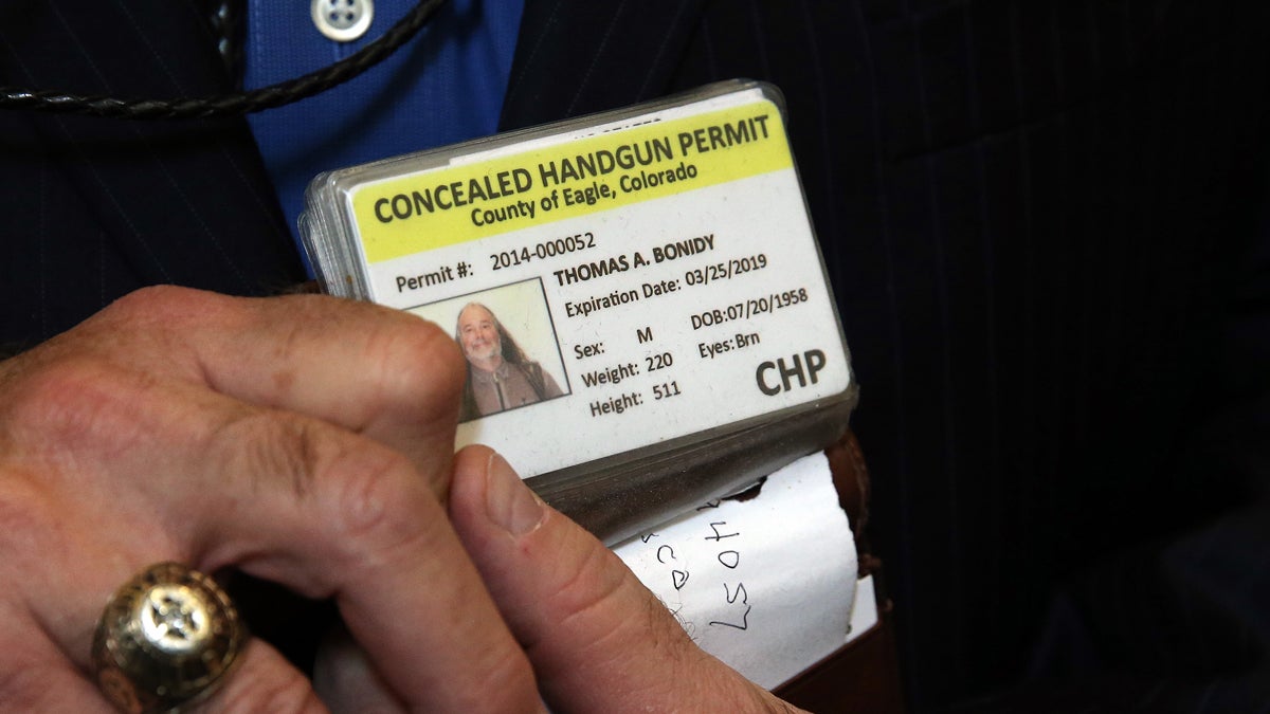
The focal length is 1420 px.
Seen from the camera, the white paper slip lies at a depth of 259 mm.
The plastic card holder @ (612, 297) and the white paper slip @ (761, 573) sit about 58 mm from each other.
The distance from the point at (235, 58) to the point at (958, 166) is 169 mm.
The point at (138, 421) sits 199 mm from the camera.
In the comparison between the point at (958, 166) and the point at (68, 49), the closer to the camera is the point at (68, 49).
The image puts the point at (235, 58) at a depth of 295 mm.
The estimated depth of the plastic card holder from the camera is 244 mm.
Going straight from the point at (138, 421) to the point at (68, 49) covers 104 mm.
